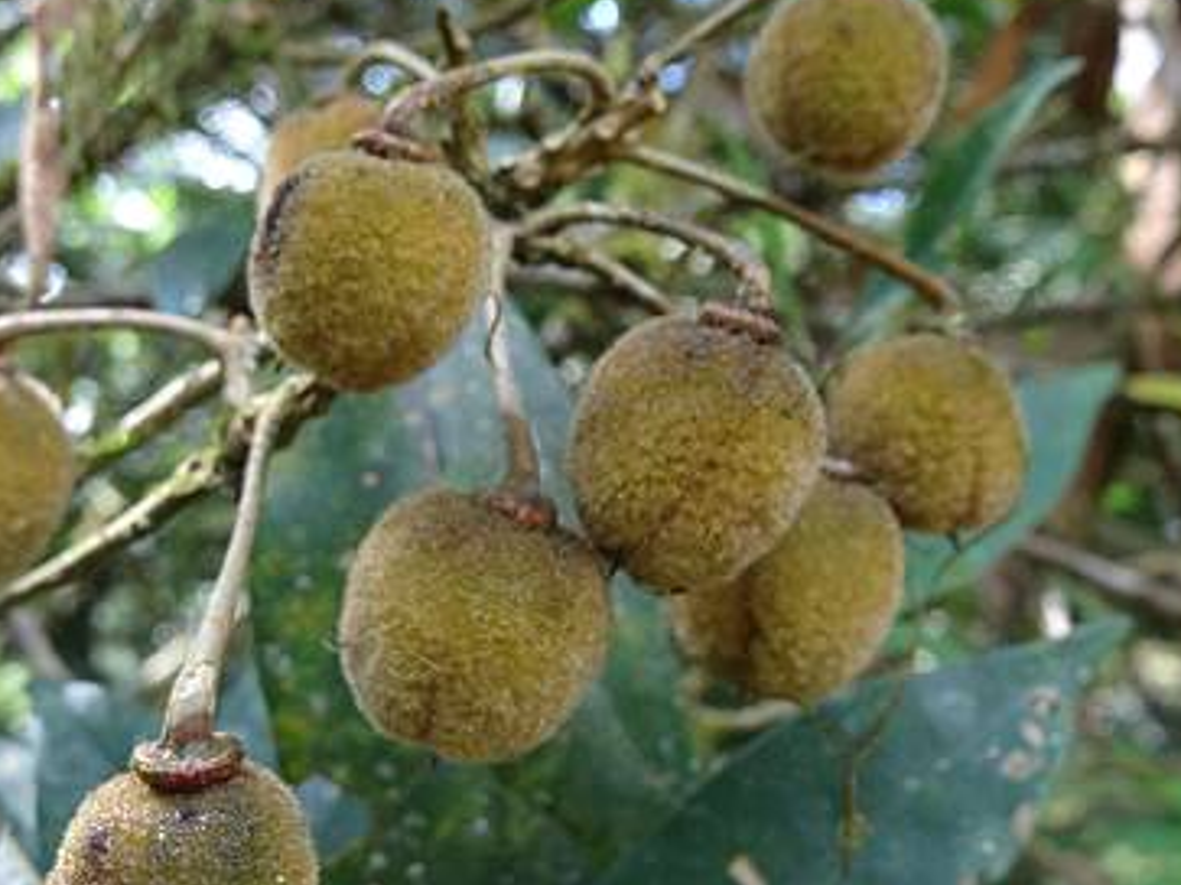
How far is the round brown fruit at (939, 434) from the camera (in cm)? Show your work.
Edge pixels: (926, 331), (926, 534)
Real span ≈ 2.5 cm
Apparent span = 534 - 331 = 203 px
Focal length ≈ 1820 px
Distance = focal length · real span / apparent span = 1820 · 2.5 / 203 = 22.4 cm
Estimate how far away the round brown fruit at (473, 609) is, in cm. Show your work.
Edge pixels: (473, 491), (473, 764)
Real span ≈ 2.7 cm
Apparent span = 764 - 491 = 273 px
Distance = focal length · real span / apparent span = 1820 · 2.7 / 273 = 18.0 cm
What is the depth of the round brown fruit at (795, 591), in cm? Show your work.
Edge pixels: (706, 674), (896, 515)
Real span ≈ 2.9 cm
Apparent span = √((896 - 706)² + (674 - 515)²) = 248 px
Distance = focal length · real span / apparent span = 1820 · 2.9 / 248 = 21.3 cm
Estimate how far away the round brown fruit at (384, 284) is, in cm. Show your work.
Edge pixels: (248, 269), (490, 269)
Real span ≈ 2.5 cm
Apparent span = 490 - 248 = 242 px
Distance = focal length · real span / apparent span = 1820 · 2.5 / 242 = 18.8 cm
